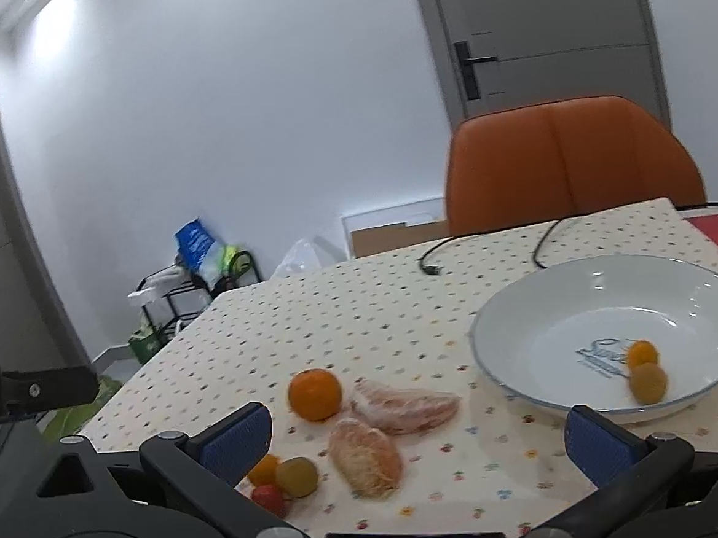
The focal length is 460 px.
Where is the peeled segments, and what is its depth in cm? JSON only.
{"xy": [406, 405], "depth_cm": 30.1}
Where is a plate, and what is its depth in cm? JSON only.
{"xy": [704, 292], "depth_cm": 31.1}
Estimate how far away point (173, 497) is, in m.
0.069
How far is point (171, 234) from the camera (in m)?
2.061
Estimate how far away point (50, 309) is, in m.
2.077
